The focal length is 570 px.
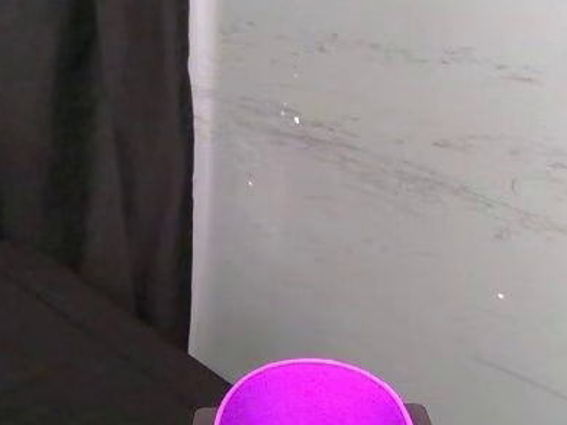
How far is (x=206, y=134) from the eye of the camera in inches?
36.41

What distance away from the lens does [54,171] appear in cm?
81.8

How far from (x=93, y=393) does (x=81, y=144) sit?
1.422 feet

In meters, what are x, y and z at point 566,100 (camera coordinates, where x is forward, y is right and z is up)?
(0.556, 0.269, 0.106)

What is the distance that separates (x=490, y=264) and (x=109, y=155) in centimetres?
55.8

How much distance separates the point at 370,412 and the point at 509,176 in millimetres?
508

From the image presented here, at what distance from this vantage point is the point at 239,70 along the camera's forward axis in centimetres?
84.7

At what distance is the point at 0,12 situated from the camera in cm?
70.3

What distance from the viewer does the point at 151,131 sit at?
0.864 meters

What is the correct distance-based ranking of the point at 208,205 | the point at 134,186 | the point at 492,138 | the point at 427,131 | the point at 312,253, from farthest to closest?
the point at 208,205 > the point at 134,186 > the point at 312,253 > the point at 427,131 > the point at 492,138

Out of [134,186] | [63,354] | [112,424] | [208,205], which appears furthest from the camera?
[208,205]

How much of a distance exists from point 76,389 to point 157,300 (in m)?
0.454

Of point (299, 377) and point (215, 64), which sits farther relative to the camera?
point (215, 64)

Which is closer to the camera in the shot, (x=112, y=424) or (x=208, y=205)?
(x=112, y=424)

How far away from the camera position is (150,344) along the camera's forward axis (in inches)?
23.12

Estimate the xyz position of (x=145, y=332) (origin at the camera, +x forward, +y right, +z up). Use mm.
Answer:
(607, -149, -130)

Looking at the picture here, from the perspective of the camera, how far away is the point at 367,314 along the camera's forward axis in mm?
788

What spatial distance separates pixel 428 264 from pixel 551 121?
0.219 meters

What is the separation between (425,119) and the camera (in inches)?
26.03

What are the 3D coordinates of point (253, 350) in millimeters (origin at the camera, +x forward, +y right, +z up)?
(987, -54, -241)

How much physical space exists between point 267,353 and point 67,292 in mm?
395

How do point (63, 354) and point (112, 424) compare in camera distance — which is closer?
point (112, 424)

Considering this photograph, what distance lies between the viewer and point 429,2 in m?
0.626
